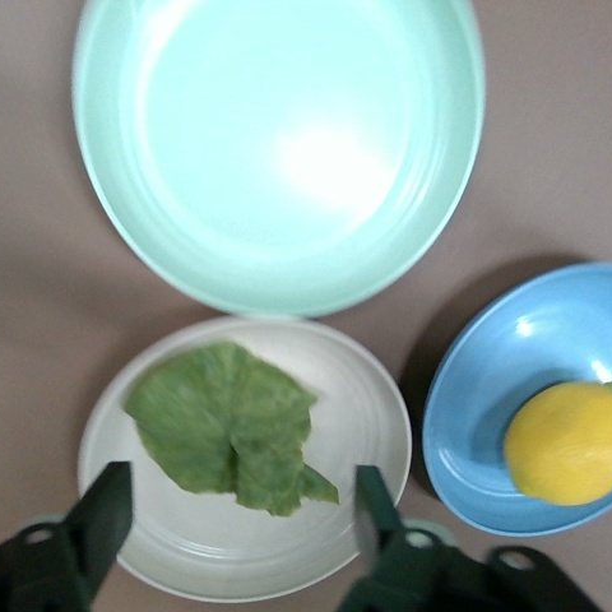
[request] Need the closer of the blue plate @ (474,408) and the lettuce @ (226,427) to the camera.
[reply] the lettuce
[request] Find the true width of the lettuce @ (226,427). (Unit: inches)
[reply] 3.9 in
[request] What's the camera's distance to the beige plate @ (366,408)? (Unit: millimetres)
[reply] 308 mm
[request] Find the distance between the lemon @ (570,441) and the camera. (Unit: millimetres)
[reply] 294 mm
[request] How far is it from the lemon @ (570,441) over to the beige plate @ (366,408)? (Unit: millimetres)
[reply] 122 mm
